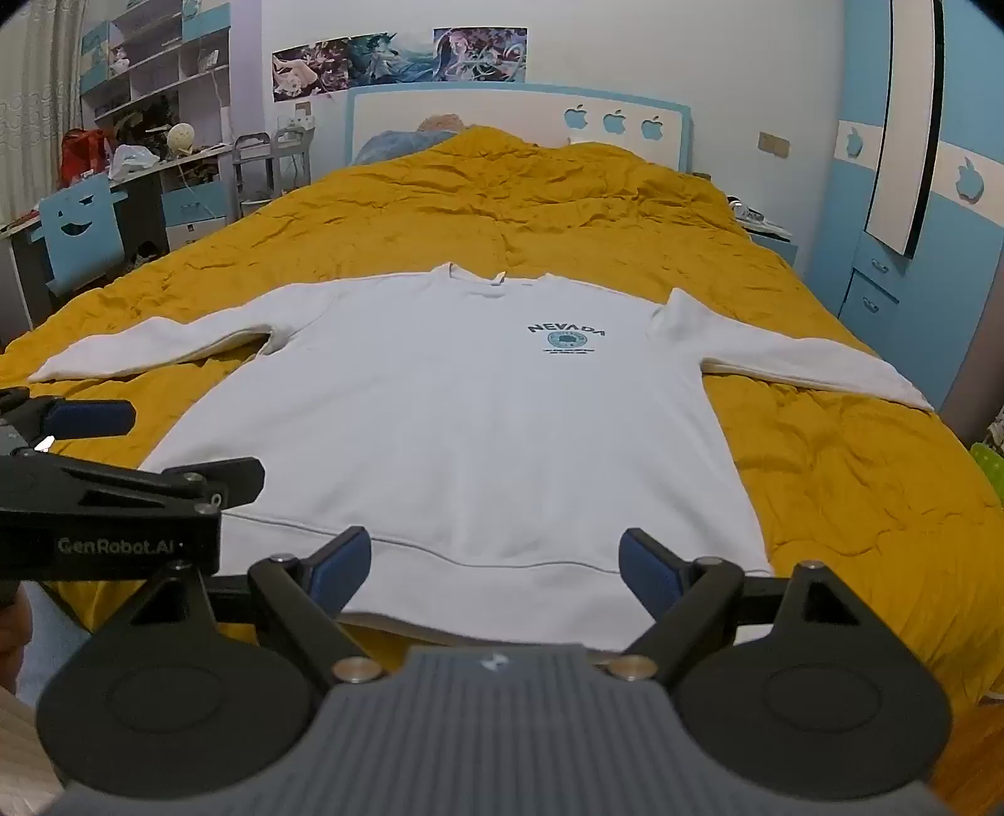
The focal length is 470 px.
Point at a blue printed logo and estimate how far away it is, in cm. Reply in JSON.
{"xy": [559, 338], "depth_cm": 56.9}
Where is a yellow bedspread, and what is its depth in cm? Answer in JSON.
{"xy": [866, 486], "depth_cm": 34.7}
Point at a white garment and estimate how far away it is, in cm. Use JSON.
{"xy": [496, 429], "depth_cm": 39.9}
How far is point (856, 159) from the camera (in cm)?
137.4
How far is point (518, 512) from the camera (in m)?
0.311
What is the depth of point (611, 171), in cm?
143.5
